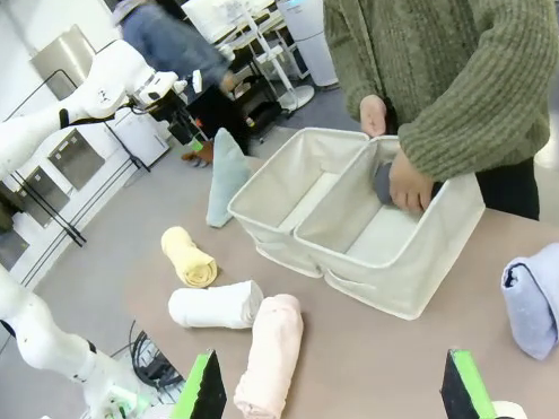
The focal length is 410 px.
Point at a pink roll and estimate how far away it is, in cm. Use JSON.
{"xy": [261, 393], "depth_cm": 60.2}
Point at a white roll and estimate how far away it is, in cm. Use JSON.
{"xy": [230, 307], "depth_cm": 76.1}
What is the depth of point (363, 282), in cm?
64.3
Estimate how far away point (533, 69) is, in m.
0.475
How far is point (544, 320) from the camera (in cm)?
47.1
